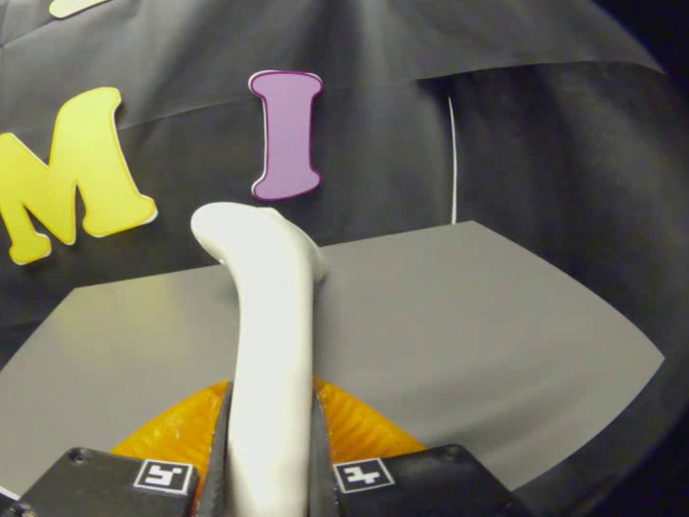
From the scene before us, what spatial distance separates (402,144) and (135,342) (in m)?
0.558

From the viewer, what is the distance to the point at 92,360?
150mm

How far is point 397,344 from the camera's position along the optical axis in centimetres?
17.2

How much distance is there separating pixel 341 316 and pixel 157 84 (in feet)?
1.715

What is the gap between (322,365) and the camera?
0.527ft

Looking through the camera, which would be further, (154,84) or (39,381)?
(154,84)

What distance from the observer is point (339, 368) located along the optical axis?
157 millimetres

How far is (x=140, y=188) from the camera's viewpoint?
44.2 cm

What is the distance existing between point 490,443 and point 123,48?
716mm

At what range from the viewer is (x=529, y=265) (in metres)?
0.248

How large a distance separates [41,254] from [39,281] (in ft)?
0.244

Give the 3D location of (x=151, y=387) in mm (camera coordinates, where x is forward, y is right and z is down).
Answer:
(137, -105, 87)

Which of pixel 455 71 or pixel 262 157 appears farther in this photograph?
pixel 262 157

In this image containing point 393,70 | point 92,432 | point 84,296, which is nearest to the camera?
point 92,432

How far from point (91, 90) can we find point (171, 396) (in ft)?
1.890

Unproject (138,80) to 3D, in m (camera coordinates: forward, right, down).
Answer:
(0.356, -0.327, -0.363)

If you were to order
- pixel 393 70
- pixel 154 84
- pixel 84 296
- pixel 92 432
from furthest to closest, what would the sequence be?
pixel 393 70 → pixel 154 84 → pixel 84 296 → pixel 92 432

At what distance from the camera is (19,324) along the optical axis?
39.1 cm

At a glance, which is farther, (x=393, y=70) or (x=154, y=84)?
(x=393, y=70)

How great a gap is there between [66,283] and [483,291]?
0.686 metres

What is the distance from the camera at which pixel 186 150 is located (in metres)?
0.453

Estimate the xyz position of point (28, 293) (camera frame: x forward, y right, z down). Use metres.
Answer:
(0.388, -0.654, 0.089)

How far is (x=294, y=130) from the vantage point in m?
0.521
